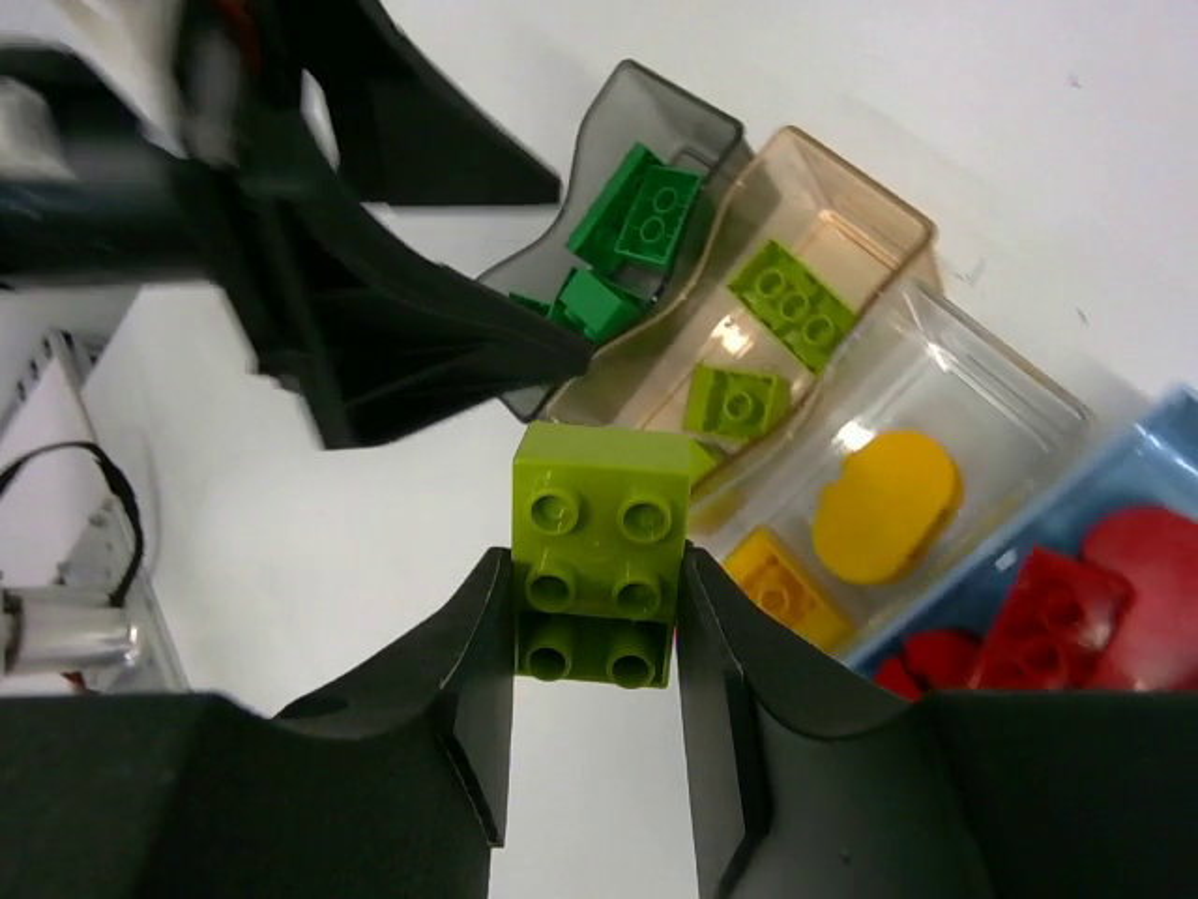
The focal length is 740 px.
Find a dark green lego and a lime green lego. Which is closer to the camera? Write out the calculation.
Dark green lego: pixel (592, 242), depth ≈ 38.0 cm
Lime green lego: pixel (601, 495), depth ≈ 13.0 cm
Comparison: 13.0 < 38.0
Closer to the camera: lime green lego
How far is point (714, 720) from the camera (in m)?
0.098
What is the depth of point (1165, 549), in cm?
23.3
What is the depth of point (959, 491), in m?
0.280
